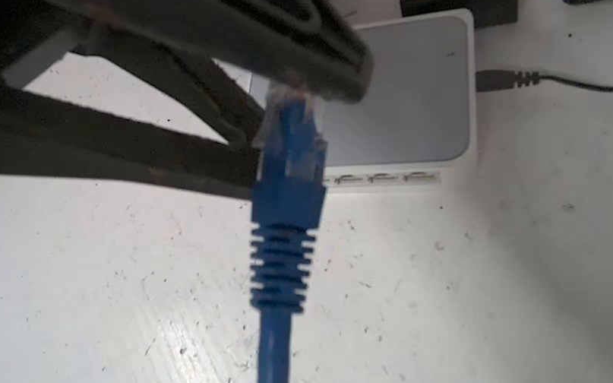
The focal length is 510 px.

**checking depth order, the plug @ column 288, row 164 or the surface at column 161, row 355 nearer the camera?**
the plug @ column 288, row 164

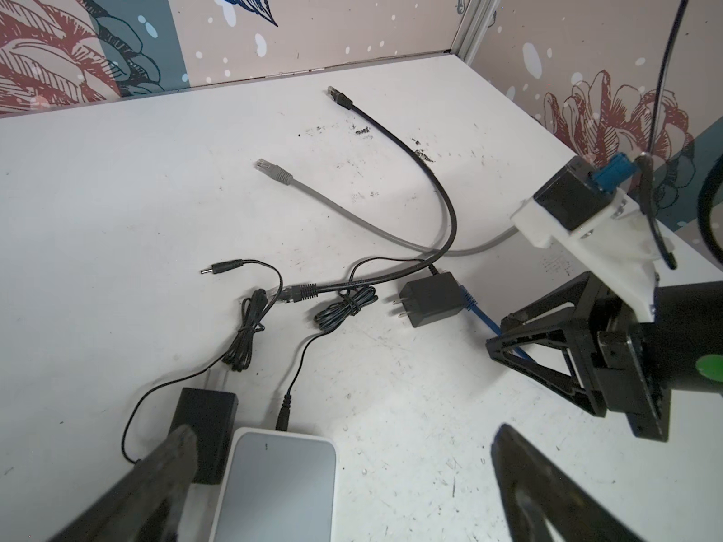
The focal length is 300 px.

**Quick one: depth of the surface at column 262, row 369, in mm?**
236 millimeters

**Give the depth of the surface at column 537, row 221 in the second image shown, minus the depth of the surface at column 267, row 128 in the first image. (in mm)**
108 millimeters

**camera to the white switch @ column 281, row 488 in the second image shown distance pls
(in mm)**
185 millimeters

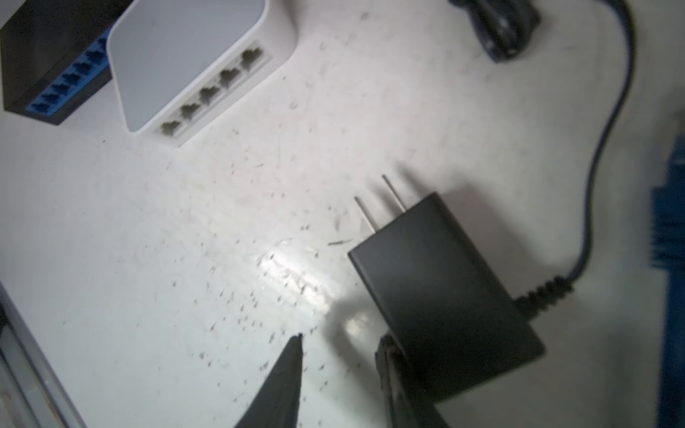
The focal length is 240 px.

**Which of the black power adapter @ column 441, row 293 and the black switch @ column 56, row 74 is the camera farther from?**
the black switch

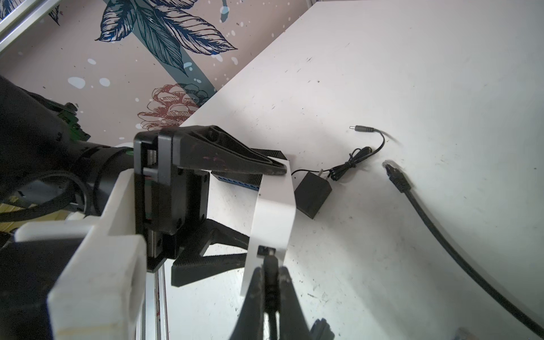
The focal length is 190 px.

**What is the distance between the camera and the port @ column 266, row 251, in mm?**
111 millimeters

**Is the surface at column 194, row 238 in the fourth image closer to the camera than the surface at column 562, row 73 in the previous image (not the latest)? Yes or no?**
no

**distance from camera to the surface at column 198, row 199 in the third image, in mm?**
140 millimeters

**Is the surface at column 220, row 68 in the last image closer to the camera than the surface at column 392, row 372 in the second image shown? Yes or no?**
no

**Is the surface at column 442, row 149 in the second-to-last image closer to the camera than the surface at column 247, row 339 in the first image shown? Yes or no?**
yes

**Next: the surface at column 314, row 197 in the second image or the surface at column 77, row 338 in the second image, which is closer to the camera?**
the surface at column 77, row 338 in the second image

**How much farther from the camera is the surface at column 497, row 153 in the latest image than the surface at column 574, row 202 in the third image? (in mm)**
123 millimeters

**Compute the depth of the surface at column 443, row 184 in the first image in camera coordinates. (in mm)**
220 millimeters

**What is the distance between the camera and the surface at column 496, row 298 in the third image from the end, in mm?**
331 millimeters

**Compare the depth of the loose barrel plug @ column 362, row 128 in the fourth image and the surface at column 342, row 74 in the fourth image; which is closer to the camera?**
the loose barrel plug @ column 362, row 128 in the fourth image

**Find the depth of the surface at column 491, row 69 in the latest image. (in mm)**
252 millimeters

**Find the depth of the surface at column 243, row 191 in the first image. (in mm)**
101 millimeters

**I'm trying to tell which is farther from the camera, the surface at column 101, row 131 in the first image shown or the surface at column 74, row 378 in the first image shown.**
the surface at column 74, row 378 in the first image shown

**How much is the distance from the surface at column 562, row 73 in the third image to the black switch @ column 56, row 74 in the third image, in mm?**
279 millimeters

